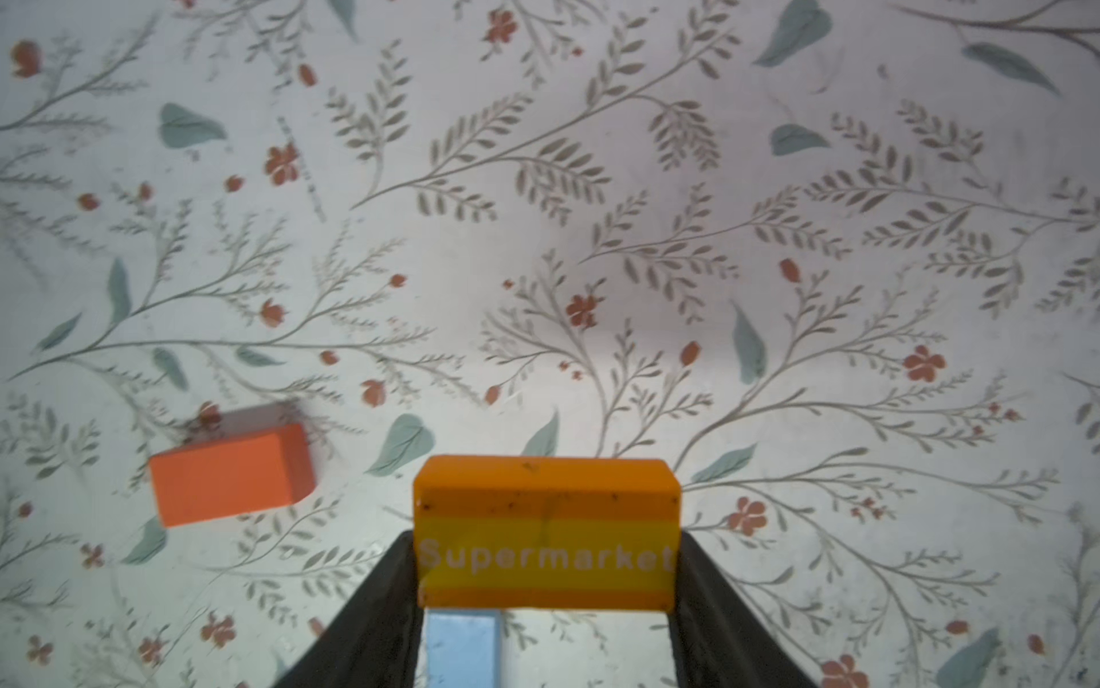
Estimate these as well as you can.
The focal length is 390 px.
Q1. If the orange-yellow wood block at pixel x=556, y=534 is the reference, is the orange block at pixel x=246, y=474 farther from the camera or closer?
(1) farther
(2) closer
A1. (1) farther

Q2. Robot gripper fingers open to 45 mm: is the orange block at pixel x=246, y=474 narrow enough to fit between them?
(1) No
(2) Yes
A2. (2) Yes

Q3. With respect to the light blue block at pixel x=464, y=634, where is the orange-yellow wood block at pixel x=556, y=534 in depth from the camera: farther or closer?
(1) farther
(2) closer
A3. (2) closer

